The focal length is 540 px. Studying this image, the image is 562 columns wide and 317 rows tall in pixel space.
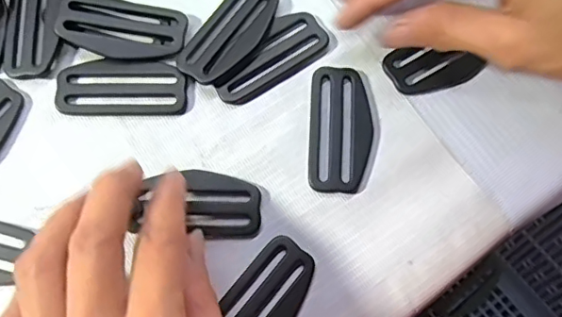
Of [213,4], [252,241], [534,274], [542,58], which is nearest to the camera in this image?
[542,58]

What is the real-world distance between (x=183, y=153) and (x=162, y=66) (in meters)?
0.043

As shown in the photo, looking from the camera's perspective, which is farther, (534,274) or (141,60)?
(534,274)

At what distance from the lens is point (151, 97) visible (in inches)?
9.78

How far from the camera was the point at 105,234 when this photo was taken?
181mm

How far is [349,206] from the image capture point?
23.9cm

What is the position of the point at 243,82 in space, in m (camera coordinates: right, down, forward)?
(-0.017, -0.036, 0.251)

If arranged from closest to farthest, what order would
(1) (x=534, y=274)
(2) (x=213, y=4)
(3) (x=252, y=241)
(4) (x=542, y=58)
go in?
(4) (x=542, y=58) < (3) (x=252, y=241) < (2) (x=213, y=4) < (1) (x=534, y=274)

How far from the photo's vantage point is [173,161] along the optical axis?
0.797 feet

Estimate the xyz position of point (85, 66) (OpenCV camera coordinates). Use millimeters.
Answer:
(-92, -43, 252)

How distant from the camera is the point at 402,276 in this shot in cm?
23.2

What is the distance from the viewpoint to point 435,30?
22.0 cm

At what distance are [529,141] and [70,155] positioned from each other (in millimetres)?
210

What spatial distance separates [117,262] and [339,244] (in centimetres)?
9.8

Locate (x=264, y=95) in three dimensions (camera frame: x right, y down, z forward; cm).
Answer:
(-0.8, -2.9, 25.1)

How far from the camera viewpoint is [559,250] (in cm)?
35.9

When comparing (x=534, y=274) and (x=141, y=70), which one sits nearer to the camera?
(x=141, y=70)

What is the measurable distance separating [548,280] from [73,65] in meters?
0.340

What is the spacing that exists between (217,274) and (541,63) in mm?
152

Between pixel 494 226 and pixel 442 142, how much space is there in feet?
0.144

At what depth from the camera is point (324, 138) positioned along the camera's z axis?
246 mm

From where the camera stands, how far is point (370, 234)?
236mm
